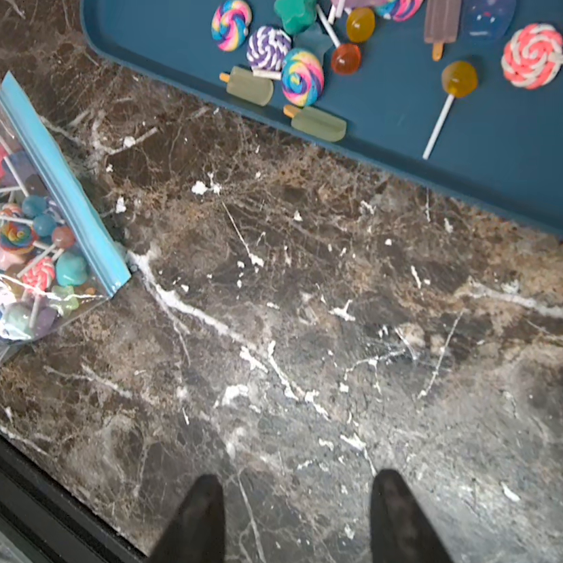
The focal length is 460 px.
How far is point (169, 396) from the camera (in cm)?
28.3
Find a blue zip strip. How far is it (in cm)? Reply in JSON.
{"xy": [42, 147], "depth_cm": 30.6}
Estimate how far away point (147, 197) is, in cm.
29.1
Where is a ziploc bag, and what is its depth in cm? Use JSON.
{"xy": [28, 263], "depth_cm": 30.2}
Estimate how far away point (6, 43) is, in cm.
34.9
